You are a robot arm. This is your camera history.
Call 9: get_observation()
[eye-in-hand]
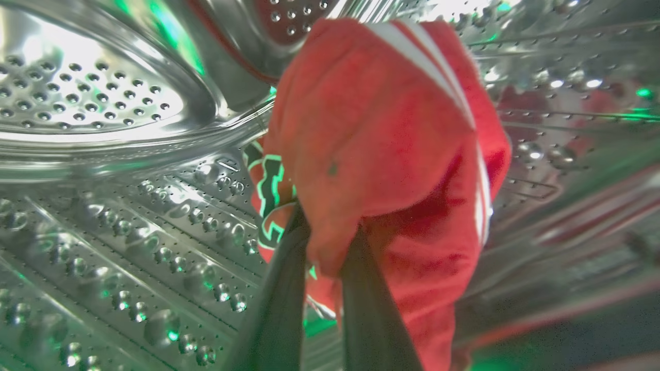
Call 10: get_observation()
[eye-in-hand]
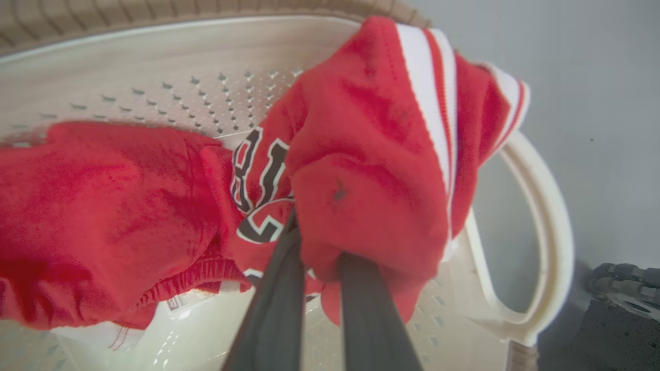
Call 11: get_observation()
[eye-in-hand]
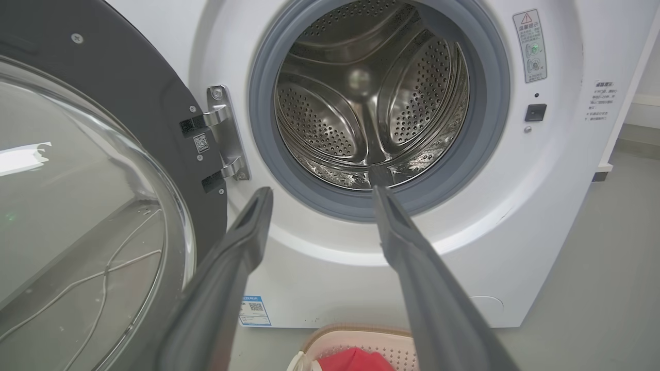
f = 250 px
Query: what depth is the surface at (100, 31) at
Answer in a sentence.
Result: The distance between the camera and the surface at (100, 31) comes out to 0.206 metres.
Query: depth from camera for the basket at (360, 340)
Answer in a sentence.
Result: The basket at (360, 340) lies at roughly 0.445 metres from the camera.
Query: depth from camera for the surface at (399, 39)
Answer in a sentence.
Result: From the viewpoint of this photo, the surface at (399, 39) is 0.622 metres away.
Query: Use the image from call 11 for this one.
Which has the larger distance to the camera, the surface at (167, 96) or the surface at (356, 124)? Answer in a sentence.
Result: Comparing the surface at (167, 96) with the surface at (356, 124), the object at greater depth is the surface at (356, 124).
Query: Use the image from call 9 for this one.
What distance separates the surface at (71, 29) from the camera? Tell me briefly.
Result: The surface at (71, 29) is at a depth of 0.190 metres.
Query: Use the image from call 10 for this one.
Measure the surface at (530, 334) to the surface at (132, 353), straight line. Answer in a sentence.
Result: From the surface at (530, 334) to the surface at (132, 353) it is 0.287 metres.
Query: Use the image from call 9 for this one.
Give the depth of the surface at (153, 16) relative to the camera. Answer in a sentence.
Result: The range from the camera to the surface at (153, 16) is 0.203 metres.
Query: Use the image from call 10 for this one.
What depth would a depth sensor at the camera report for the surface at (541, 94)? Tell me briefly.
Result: The surface at (541, 94) is at a depth of 0.313 metres.
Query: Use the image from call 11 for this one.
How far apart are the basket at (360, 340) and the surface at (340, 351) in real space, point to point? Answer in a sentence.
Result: The distance of the basket at (360, 340) from the surface at (340, 351) is about 0.045 metres.
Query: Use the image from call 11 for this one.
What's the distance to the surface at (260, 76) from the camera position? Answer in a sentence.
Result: The distance between the lens and the surface at (260, 76) is 0.326 metres.
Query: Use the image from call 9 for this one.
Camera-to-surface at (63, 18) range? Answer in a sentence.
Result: The estimated depth of the surface at (63, 18) from the camera is 0.183 metres.
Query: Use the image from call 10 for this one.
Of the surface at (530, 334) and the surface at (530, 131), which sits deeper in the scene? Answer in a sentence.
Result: Of the two, the surface at (530, 334) and the surface at (530, 131), the farther is the surface at (530, 131).
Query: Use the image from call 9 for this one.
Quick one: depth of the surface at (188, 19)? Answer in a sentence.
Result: The surface at (188, 19) has a depth from the camera of 0.212 metres.
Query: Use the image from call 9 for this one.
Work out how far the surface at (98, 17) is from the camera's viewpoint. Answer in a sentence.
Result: The z-distance from the camera to the surface at (98, 17) is 0.191 metres.
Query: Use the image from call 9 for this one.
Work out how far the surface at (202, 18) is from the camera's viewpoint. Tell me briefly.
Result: The depth of the surface at (202, 18) is 0.215 metres.
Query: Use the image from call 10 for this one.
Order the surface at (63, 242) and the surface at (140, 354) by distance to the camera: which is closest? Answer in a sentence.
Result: Of the surface at (63, 242) and the surface at (140, 354), nearest the camera position is the surface at (63, 242).
